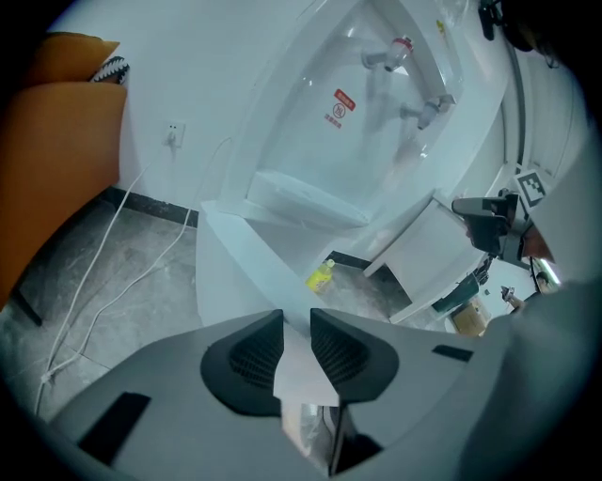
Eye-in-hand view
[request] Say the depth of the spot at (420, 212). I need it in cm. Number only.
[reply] 82.8
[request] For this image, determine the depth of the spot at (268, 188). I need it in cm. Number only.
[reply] 15.0
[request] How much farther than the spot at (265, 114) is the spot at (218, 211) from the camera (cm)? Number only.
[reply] 5.5
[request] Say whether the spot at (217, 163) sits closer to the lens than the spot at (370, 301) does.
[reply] Yes.
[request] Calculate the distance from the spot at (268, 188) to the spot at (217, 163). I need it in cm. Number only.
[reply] 47.9
